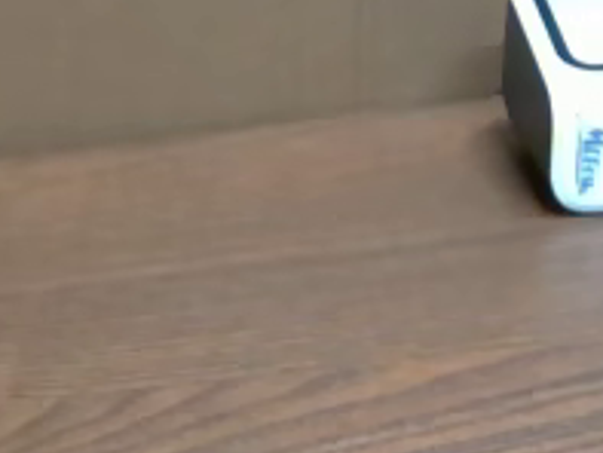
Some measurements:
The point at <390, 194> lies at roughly 0.545 m from the camera.
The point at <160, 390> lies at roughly 0.397 m from the camera.
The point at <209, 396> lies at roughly 0.393 m from the camera.
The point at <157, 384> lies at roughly 0.401 m from the camera.
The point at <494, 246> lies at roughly 0.496 m from the camera.
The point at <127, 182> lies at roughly 0.571 m from the camera.
